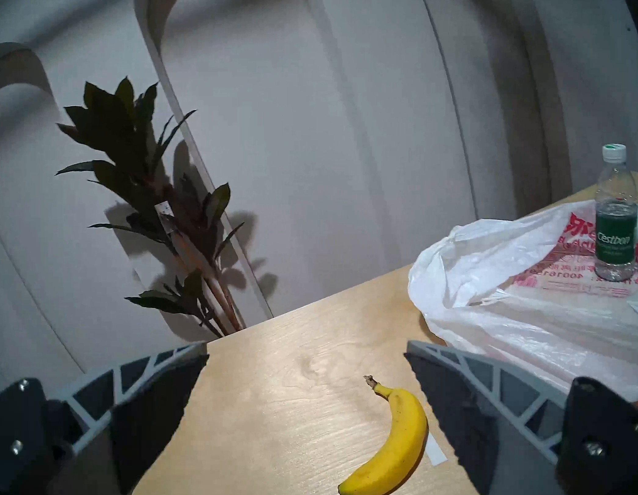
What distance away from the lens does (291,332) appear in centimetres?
52.2

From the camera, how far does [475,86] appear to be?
5.511ft

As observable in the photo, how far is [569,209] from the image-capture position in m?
0.414

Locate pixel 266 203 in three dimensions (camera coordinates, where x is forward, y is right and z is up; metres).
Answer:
(1.628, -0.289, 0.245)

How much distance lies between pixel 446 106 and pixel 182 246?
1.463 meters

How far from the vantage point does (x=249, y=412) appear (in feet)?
1.258

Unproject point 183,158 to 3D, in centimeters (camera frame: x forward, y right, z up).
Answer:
(130.6, -60.8, 40.8)

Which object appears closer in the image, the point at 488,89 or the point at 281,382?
the point at 281,382

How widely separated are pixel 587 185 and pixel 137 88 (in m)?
2.689

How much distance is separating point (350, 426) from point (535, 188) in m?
2.268

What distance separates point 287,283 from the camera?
5.812ft

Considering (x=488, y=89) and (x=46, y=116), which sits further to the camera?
(x=488, y=89)

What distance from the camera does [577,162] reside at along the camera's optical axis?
170.9 centimetres

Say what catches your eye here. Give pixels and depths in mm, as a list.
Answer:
- banana [393, 444]: 252 mm

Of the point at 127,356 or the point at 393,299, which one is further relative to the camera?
the point at 127,356

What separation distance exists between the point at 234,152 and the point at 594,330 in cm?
158.6

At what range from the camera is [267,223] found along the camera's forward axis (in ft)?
5.438

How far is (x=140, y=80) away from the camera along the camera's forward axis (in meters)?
1.191
